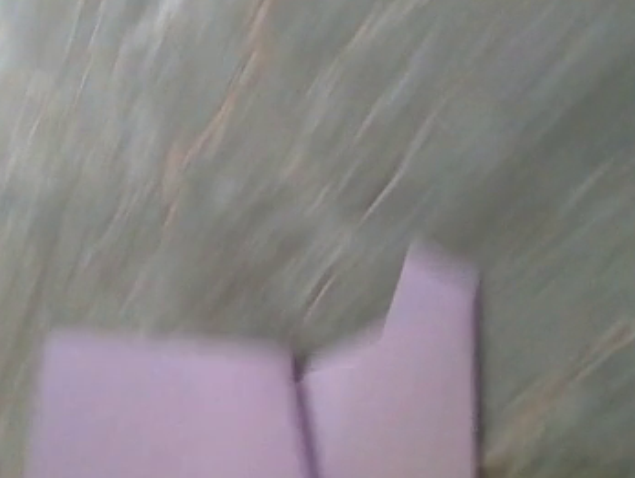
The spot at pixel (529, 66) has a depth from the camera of 2.9 inches.
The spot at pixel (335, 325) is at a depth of 3.7 inches.
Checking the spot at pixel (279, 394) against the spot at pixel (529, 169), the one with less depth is the spot at pixel (529, 169).
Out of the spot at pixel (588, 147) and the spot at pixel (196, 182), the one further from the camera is the spot at pixel (196, 182).
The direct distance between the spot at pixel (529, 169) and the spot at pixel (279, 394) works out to 1.9 inches.
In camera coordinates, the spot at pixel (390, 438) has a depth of 3.4 inches.
